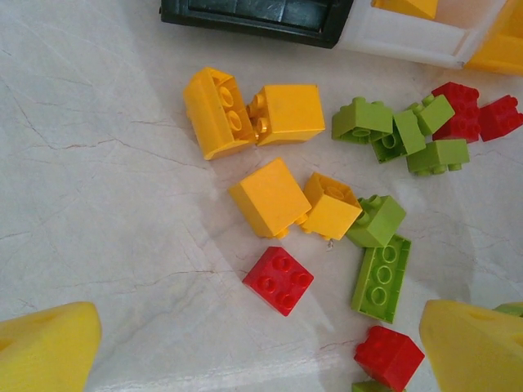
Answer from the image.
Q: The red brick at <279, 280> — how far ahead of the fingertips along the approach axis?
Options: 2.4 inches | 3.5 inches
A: 3.5 inches
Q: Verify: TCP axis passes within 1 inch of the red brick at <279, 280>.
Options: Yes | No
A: No
